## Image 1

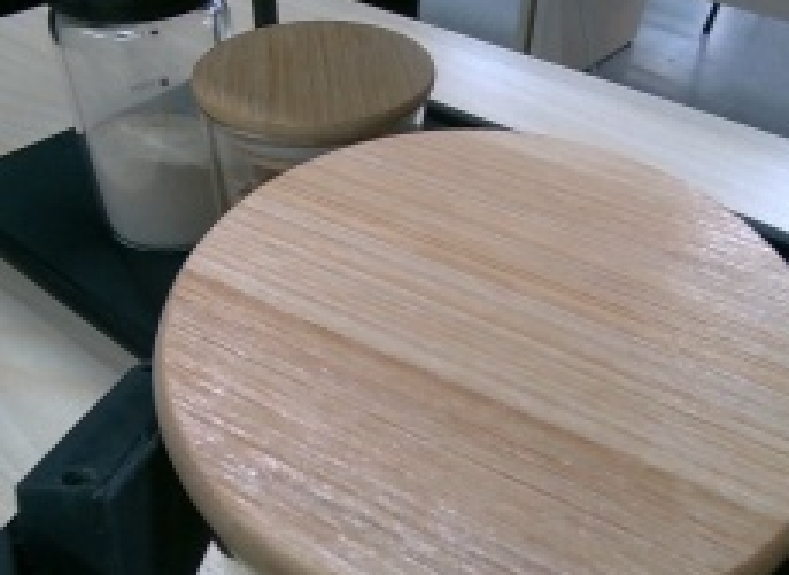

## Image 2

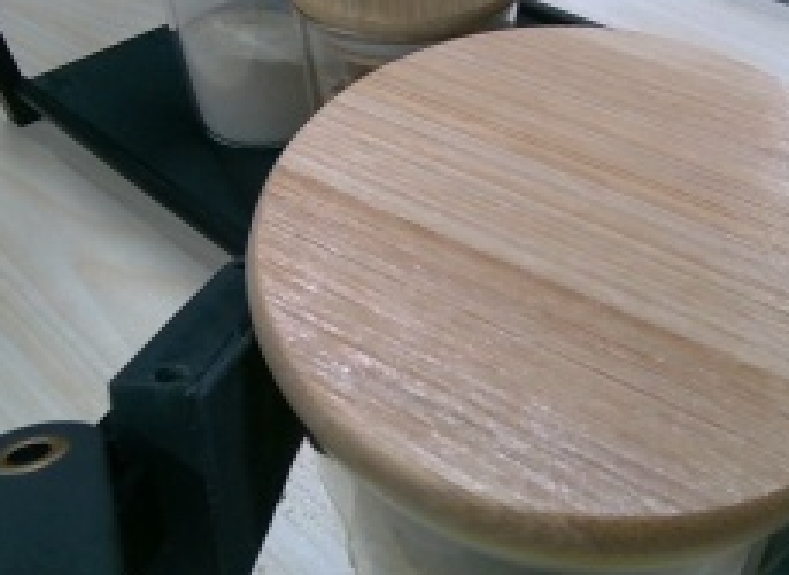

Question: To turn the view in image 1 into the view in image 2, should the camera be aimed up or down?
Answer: down

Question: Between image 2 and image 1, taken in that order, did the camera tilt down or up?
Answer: up

